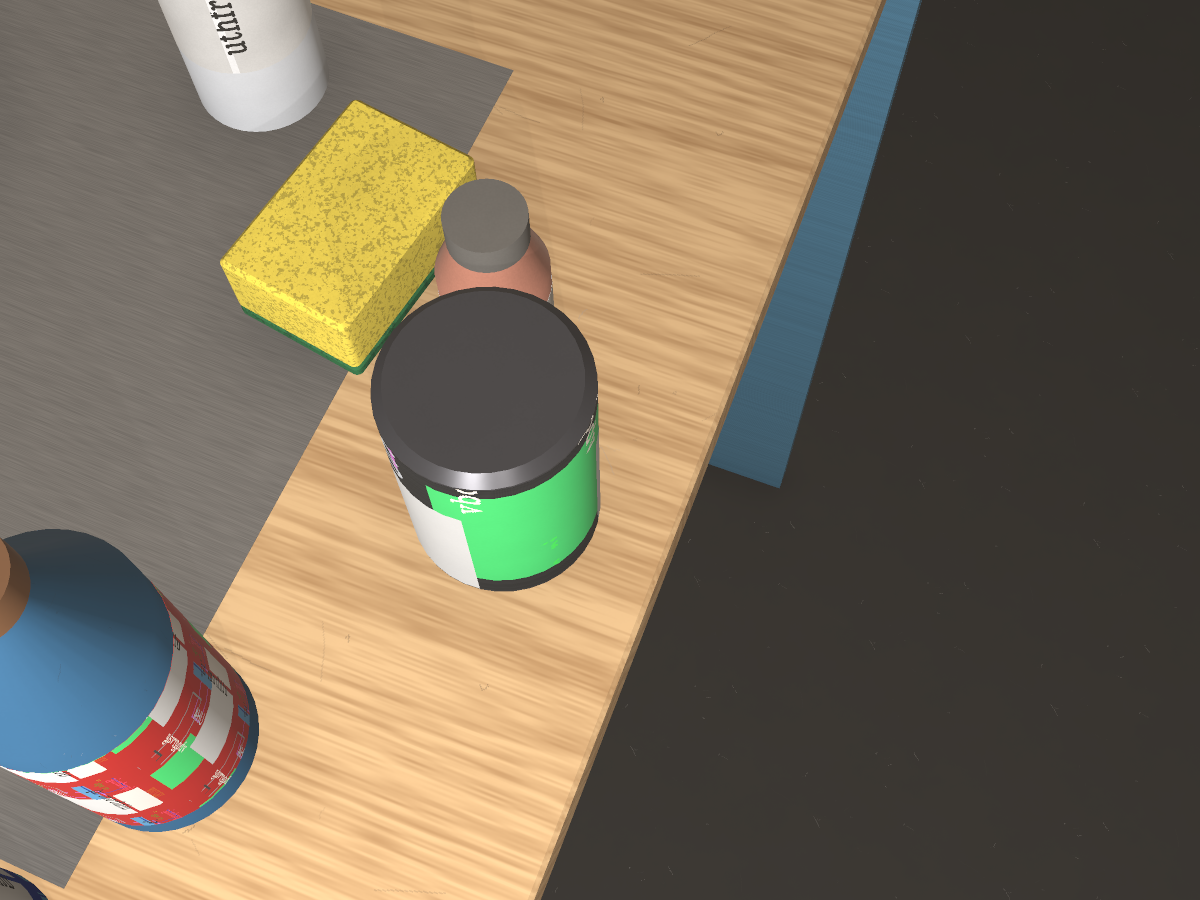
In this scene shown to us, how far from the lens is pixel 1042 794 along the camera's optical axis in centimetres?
135.8

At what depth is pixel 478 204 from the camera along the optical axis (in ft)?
1.56

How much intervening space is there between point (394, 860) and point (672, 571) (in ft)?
3.19

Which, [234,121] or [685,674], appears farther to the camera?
[685,674]

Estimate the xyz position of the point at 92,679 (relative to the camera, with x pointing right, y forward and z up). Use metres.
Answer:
(-0.138, 0.377, -0.062)

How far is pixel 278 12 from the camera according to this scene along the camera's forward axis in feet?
1.86

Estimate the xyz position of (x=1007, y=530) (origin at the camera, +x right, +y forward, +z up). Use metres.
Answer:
(0.432, 1.470, -0.085)

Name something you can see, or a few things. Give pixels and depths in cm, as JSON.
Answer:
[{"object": "sponge", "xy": [349, 236], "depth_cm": 55.1}]

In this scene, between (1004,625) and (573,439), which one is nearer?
(573,439)

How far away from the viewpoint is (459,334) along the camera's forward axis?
1.490 ft

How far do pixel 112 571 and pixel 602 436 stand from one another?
0.22 metres

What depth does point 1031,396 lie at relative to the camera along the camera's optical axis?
1.53 metres

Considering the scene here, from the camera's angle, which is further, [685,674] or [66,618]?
[685,674]

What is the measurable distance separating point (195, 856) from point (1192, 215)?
147.2cm

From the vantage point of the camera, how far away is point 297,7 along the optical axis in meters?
0.58

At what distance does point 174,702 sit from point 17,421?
0.664 ft

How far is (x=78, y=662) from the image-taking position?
37.3cm

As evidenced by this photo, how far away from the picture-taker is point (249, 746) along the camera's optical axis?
50.0cm
